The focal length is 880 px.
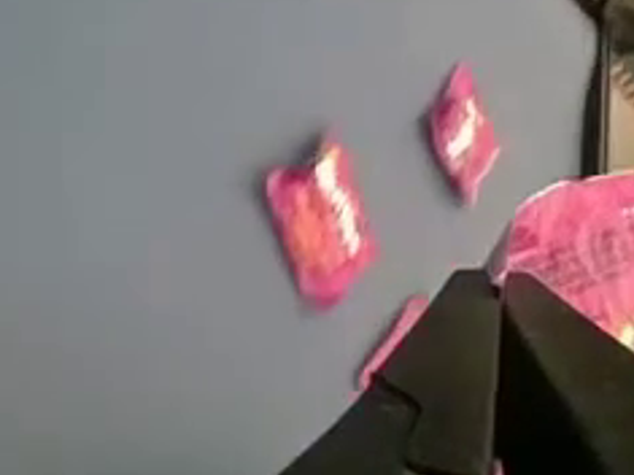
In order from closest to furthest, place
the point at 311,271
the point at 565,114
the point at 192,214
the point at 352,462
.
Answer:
the point at 352,462
the point at 192,214
the point at 311,271
the point at 565,114

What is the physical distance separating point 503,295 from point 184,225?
1.111ft

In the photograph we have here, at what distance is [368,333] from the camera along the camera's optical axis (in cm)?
51.4

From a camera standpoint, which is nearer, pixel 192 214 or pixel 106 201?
pixel 106 201

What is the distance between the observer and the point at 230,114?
448 mm

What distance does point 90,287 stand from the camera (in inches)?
15.13

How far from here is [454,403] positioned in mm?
70

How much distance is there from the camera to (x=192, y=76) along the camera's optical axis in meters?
0.432

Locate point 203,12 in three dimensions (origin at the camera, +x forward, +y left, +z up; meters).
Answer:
(0.439, 0.057, 0.114)

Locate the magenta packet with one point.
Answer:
(605, 244)

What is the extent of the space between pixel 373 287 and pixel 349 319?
0.029 meters

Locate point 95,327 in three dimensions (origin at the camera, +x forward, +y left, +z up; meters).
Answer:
(0.385, 0.092, -0.037)

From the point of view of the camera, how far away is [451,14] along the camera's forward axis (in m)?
0.606

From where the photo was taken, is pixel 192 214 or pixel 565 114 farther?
pixel 565 114

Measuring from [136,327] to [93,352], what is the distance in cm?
2.3

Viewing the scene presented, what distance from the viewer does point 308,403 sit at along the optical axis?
0.475 meters

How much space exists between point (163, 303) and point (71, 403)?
6.0 cm

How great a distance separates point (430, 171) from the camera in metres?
0.572
